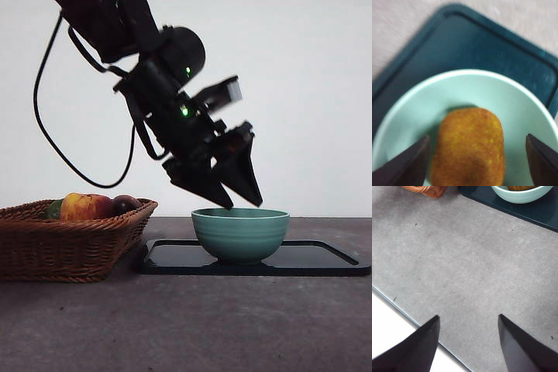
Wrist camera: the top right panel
the orange-brown fruit at <468, 154> z-depth - 147 millimetres
the teal-green bowl at <417, 113> L-R distance from jaws - left 48 millimetres
the teal-green bowl at <417, 113> forward distance from tips along the gripper's pointing direction - 45 millimetres
